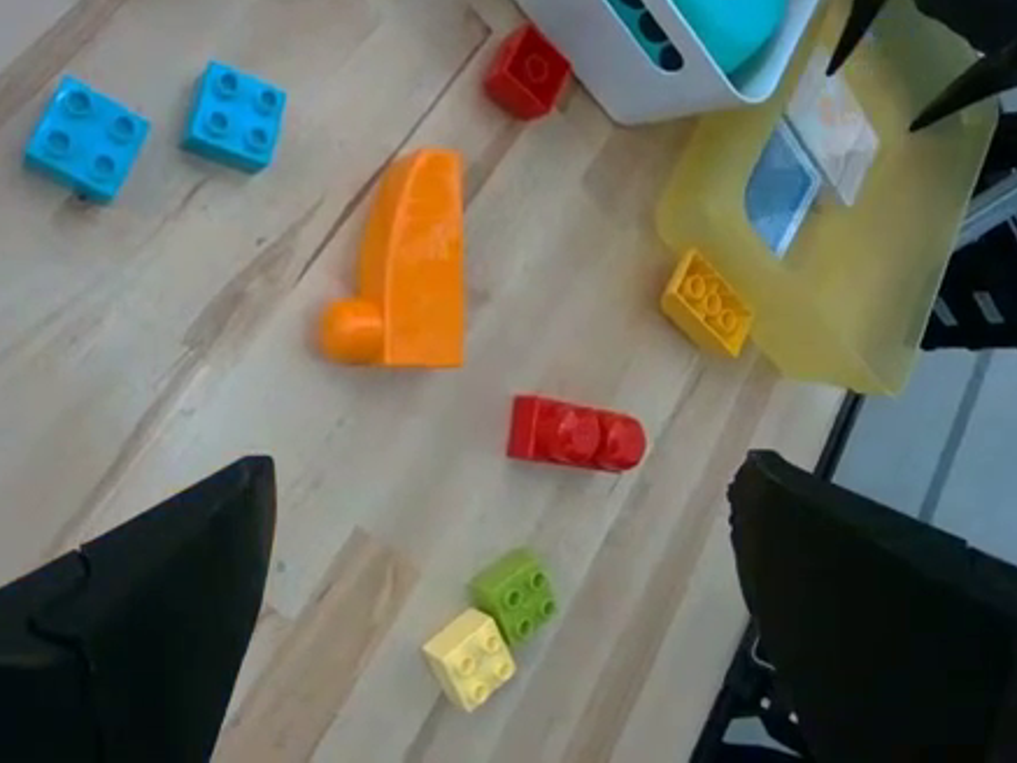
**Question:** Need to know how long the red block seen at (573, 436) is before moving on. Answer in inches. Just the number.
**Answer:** 2.7

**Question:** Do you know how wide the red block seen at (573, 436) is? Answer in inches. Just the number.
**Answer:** 1.1

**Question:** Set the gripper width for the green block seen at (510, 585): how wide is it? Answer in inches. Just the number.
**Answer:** 1.3

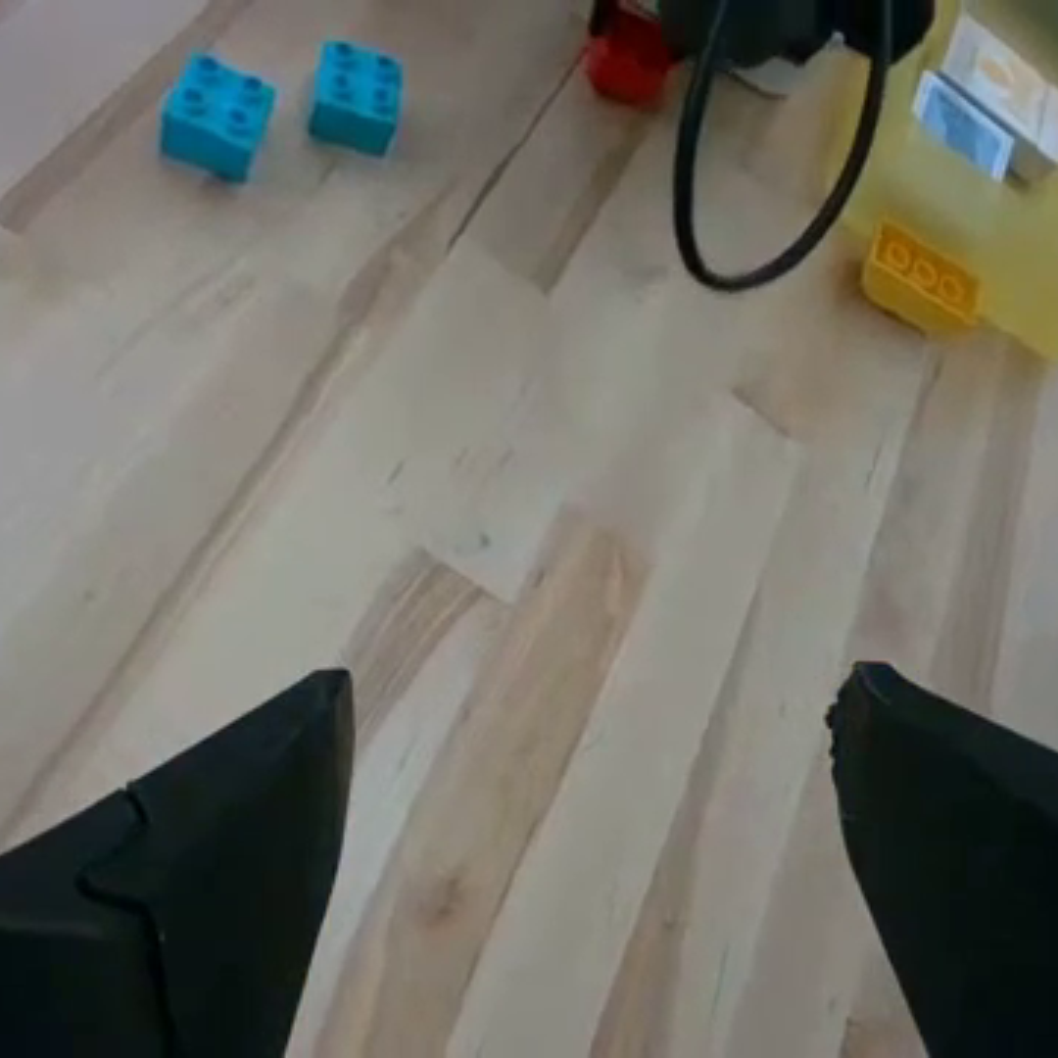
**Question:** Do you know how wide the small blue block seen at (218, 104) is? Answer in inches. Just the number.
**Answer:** 1.3

